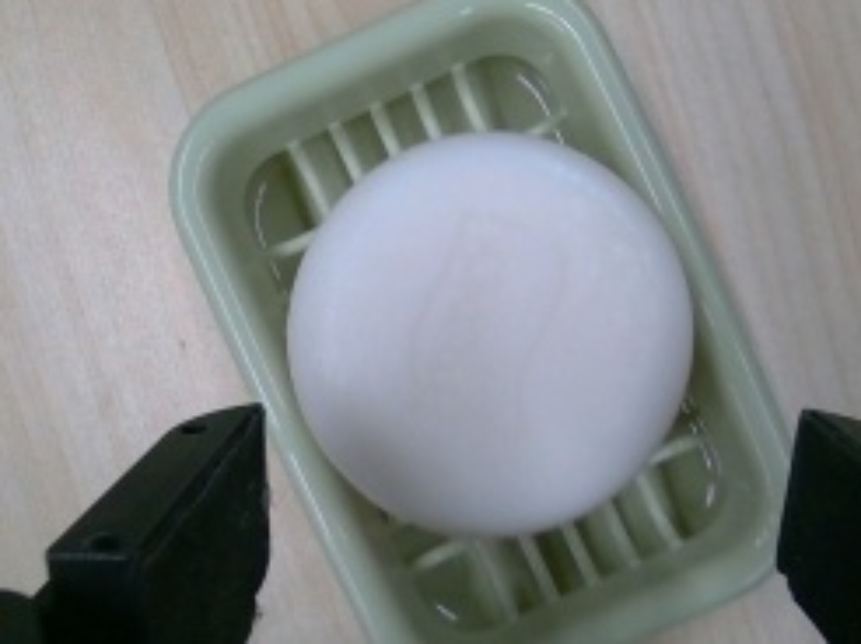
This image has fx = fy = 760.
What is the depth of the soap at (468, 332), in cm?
11.7
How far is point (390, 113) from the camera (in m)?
0.154
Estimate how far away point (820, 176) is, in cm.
16.7
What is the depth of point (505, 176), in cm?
11.4
